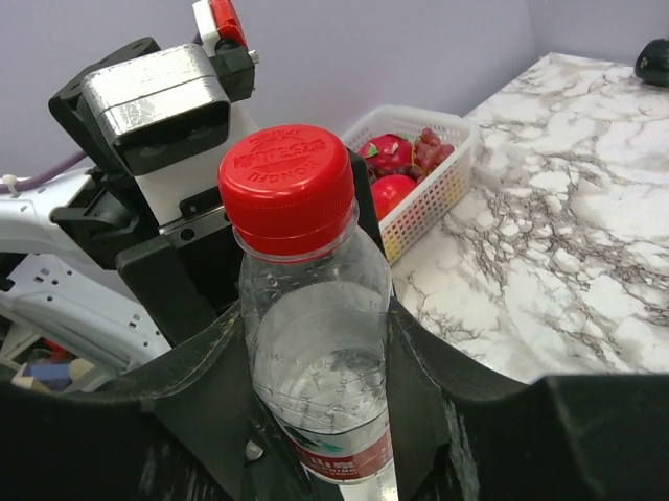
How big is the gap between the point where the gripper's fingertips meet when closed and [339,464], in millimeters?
64

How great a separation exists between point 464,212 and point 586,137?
0.205 meters

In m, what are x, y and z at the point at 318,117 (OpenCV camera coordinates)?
(-0.034, -0.240, 0.726)

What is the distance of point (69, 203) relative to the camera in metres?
0.289

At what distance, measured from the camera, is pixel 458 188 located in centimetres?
60.9

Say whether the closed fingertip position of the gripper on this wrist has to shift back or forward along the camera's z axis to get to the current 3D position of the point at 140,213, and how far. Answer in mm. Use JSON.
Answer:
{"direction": "forward", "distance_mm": 113}

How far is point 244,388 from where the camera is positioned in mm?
116

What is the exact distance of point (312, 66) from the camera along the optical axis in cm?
67.8

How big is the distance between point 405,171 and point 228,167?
55.9cm

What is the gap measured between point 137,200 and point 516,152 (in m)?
0.579

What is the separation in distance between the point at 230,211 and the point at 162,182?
0.084 m

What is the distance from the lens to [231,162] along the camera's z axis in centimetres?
9.8

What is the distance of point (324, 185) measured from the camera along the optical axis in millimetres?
91

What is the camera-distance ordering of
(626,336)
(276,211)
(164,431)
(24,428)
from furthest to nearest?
(626,336)
(276,211)
(164,431)
(24,428)

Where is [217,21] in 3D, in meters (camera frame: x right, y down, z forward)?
(-0.041, -0.080, 0.140)

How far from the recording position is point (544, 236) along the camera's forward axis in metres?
0.523

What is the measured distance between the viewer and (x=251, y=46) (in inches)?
24.76

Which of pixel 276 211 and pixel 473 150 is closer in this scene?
pixel 276 211

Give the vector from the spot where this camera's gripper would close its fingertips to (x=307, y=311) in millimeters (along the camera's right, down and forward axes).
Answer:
(-2, -3, -36)

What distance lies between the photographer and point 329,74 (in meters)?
0.695

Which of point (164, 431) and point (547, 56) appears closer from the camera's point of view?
point (164, 431)

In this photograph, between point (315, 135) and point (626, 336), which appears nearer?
point (315, 135)

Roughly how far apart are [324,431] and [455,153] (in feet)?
1.580

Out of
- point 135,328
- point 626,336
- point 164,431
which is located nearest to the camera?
point 164,431

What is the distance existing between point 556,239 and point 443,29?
44.7 centimetres

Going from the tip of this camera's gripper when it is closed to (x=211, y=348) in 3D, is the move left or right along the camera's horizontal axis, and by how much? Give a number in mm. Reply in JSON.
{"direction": "left", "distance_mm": 23}

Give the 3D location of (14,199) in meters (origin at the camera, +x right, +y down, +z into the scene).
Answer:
(-0.245, -0.040, 0.307)
